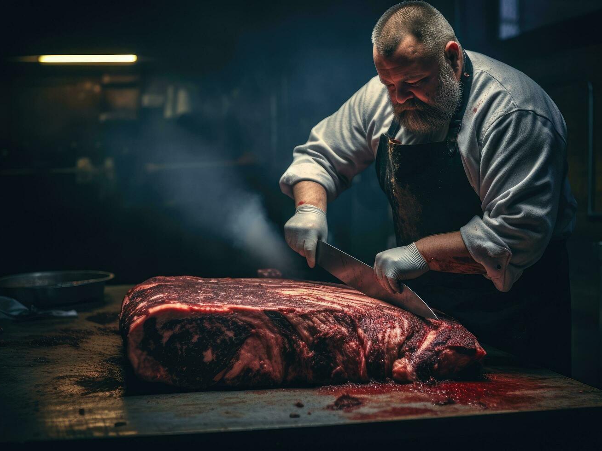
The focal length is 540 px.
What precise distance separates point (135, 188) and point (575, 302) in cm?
388

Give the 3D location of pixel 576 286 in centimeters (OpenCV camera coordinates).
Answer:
(209, 47, 407)

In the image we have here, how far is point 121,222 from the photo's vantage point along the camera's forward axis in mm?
5008

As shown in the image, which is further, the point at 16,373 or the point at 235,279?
the point at 235,279

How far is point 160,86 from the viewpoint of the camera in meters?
5.03

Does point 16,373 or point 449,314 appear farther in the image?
point 449,314

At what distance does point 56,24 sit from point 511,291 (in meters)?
4.19

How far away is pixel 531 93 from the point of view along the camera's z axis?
2.27 metres

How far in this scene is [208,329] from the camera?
2.01 metres

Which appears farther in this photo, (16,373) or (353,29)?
(353,29)

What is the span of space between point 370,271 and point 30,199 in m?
3.68

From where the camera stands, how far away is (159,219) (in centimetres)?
506

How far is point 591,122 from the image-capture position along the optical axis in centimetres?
386

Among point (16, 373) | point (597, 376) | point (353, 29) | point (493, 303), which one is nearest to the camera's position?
point (16, 373)

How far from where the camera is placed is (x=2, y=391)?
6.34 ft

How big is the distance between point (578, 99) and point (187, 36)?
3273mm

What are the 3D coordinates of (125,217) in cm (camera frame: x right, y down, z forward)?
(-163, -7, 502)

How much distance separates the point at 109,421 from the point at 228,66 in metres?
3.94

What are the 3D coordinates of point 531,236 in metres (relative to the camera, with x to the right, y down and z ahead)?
(0.90, 0.04, 2.11)

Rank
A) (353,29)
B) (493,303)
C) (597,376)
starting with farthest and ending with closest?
1. (353,29)
2. (597,376)
3. (493,303)

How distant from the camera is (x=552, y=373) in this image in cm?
215

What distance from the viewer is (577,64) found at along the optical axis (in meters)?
3.96

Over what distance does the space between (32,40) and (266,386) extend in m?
4.00
